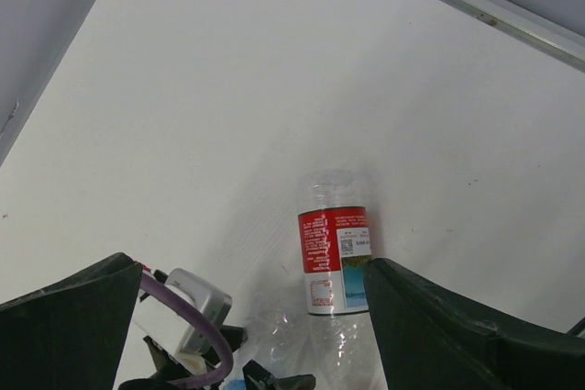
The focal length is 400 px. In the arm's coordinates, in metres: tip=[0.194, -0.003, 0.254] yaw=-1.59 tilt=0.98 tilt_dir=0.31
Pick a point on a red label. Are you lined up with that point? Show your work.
Red label: at (320, 223)
Where the gripper would land if lowered straight down: (357, 246)
Offset right in the image ≈ -0.029 m
Offset up in the image ≈ 0.018 m
Image right, in the arm's axes = (cos(yaw), sin(yaw)) = (cos(-1.59), sin(-1.59)) = (-0.019, -1.000)
Image up, in the arm's axes = (-sin(yaw), cos(yaw)) = (1.000, -0.019)
Move = offset right · image right + offset up · image up = -0.029 · (-0.019, -1.000) + 0.018 · (1.000, -0.019) = (0.019, 0.029) m
Goal = tip + move = (0.194, -0.003) + (0.019, 0.029) = (0.213, 0.026) m
Length of the move = √(0.019² + 0.029²) = 0.035 m
Lined up (within 0.02 m)? 0.035 ≥ 0.02, so no
